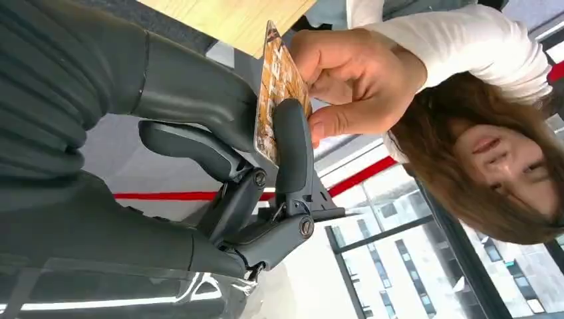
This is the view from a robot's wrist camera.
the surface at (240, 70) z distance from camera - 1.39 meters
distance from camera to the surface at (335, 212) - 1.18 meters
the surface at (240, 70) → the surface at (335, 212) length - 0.81 meters
